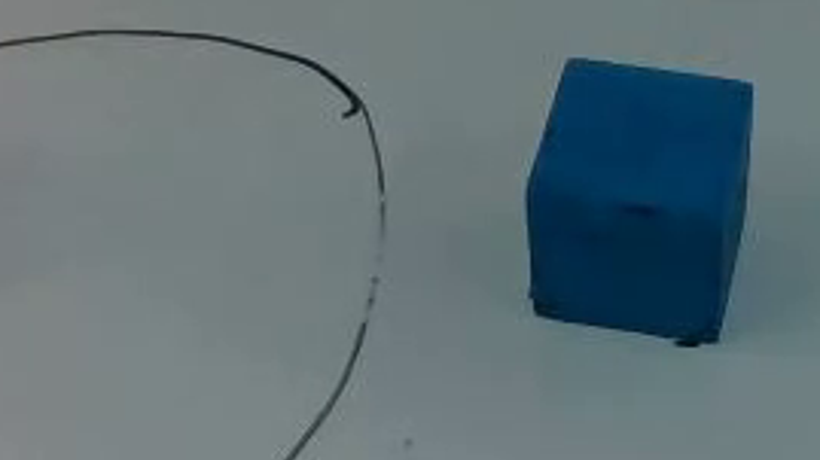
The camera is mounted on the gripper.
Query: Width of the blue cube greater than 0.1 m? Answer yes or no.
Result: no
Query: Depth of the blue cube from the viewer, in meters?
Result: 0.446 m
